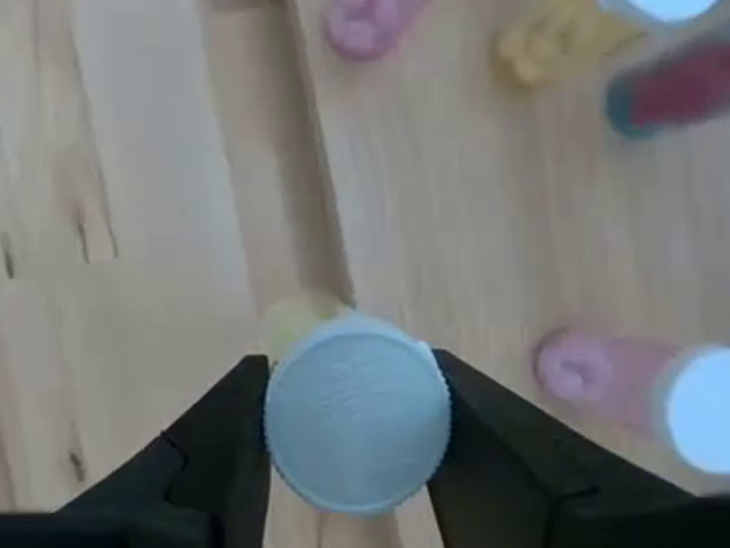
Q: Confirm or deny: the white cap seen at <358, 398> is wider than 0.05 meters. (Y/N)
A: N
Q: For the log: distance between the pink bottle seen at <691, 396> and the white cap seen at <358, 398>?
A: 0.087 meters
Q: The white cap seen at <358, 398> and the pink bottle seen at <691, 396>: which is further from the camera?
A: the pink bottle
